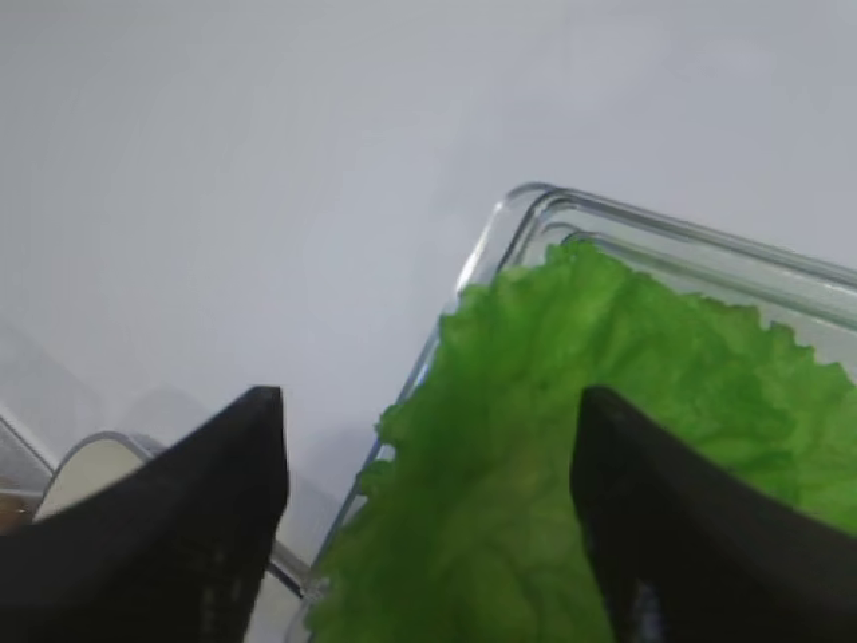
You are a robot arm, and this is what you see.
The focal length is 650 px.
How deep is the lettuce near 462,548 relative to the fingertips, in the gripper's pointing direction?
0.6 cm
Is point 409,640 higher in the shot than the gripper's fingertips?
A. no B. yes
A.
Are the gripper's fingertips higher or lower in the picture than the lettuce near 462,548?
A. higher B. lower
A.
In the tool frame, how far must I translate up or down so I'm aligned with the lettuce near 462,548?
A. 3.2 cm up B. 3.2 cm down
B.
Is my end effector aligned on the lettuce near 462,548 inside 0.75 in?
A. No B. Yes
A.
